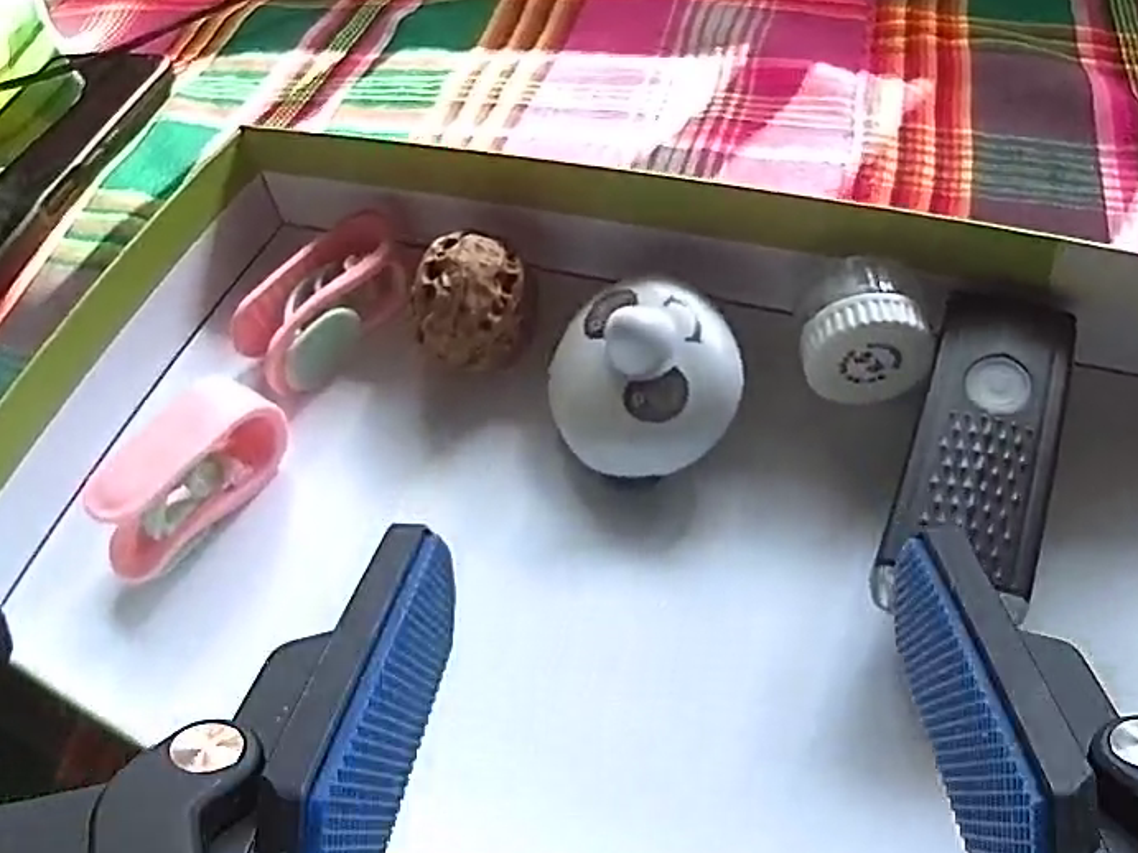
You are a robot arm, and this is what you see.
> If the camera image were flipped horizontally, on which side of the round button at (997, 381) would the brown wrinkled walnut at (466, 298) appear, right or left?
right
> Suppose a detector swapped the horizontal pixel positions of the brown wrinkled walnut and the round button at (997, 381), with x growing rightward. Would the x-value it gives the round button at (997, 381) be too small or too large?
too small
